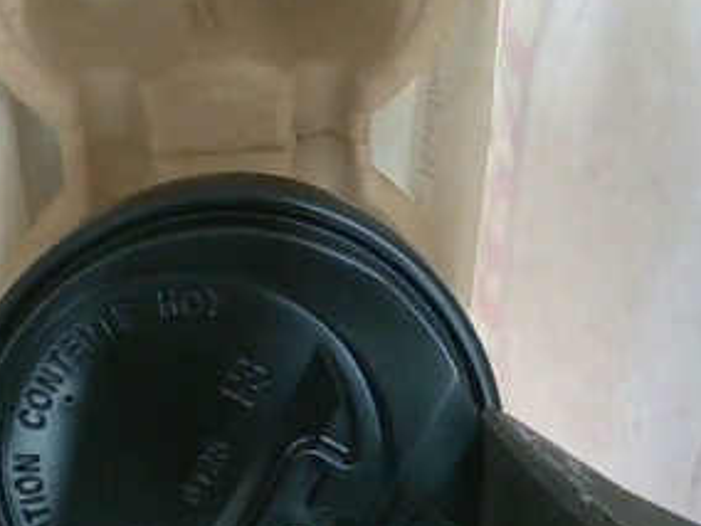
- shallower of the surface at (450, 95) and the surface at (248, 191): surface at (248, 191)
- viewer distance to the surface at (524, 159) (centimetres): 21.6
- the surface at (650, 492) camera range (centimetres): 18.5
- the surface at (275, 302) camera range (centimetres): 14.0
- line length the surface at (450, 95) to the surface at (275, 302) (centimetres): 10.3
- closer one (the surface at (287, 85), the surface at (230, 497)): surface at (230, 497)
- the surface at (524, 159) ↔ the surface at (248, 191) distance (centimetres): 9.2
